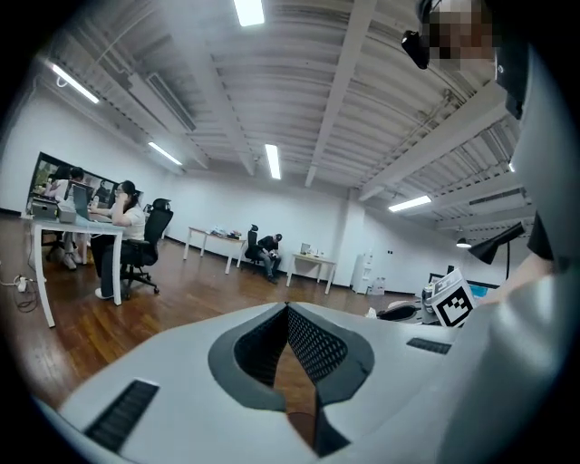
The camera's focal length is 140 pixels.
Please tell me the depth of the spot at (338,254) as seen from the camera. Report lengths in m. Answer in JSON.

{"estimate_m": 3.645}

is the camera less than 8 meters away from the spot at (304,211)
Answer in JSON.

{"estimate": true}

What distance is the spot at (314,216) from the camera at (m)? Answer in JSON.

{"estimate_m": 3.780}

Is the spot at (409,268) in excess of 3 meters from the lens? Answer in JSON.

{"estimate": true}

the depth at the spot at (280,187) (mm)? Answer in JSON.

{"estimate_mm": 3785}

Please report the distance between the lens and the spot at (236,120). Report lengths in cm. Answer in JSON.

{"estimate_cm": 200.1}

